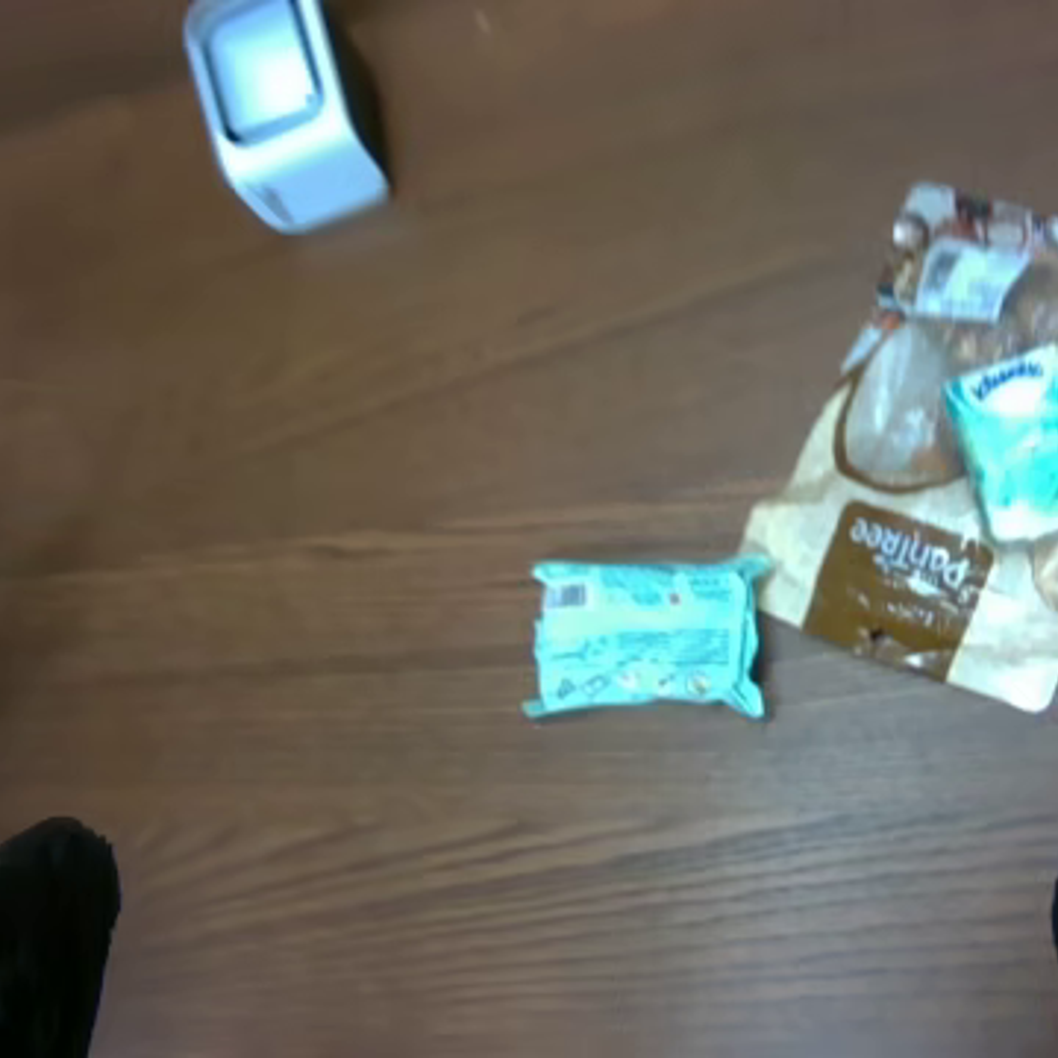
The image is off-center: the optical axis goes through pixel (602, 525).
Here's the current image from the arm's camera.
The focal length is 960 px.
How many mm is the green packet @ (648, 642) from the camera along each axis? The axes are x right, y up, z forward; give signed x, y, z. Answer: (22, -57, 459)
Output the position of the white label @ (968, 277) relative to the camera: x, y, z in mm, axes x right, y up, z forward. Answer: (173, 117, 450)
